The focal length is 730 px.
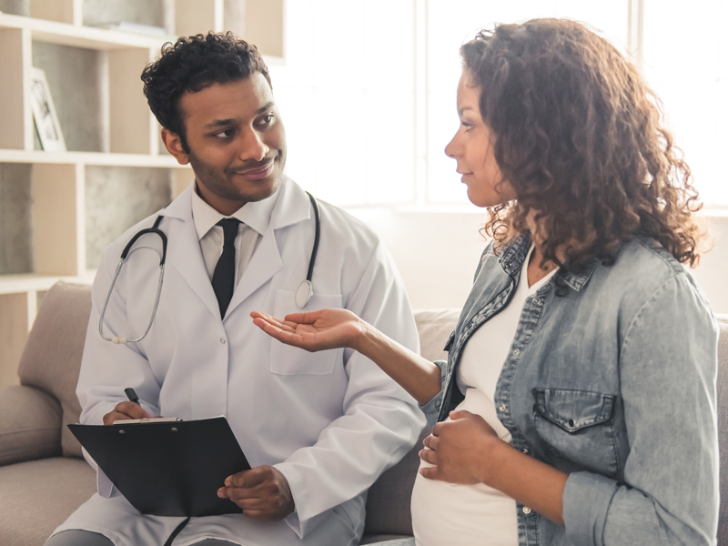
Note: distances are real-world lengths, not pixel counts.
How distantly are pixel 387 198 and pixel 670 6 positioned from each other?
74.8 inches

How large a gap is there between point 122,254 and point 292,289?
0.40 meters

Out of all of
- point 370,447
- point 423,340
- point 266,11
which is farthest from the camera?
point 266,11

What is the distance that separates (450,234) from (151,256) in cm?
282

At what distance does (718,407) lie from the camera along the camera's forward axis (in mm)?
1304

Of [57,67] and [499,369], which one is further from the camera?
[57,67]

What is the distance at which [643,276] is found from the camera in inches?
35.4

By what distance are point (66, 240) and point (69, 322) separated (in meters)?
0.71

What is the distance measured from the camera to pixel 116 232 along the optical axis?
10.8 feet

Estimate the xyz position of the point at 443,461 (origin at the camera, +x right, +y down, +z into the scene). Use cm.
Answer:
(12, 28, 107)

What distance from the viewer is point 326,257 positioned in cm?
160

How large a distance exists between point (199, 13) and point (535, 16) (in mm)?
2455

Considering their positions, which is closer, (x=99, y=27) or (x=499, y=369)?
(x=499, y=369)

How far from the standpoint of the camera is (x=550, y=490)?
36.5 inches

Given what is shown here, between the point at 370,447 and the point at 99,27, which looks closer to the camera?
the point at 370,447

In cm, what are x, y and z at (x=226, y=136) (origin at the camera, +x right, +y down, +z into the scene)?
(-31, -30, 161)

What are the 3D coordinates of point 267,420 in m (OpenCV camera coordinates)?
(-0.20, 0.30, 1.50)

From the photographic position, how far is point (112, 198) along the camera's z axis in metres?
3.27

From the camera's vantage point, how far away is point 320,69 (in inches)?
169

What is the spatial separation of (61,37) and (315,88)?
5.76 ft

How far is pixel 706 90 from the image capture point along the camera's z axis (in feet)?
11.7

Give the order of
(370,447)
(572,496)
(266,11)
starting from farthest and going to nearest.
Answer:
1. (266,11)
2. (370,447)
3. (572,496)

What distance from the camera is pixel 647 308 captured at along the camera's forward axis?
0.87 meters
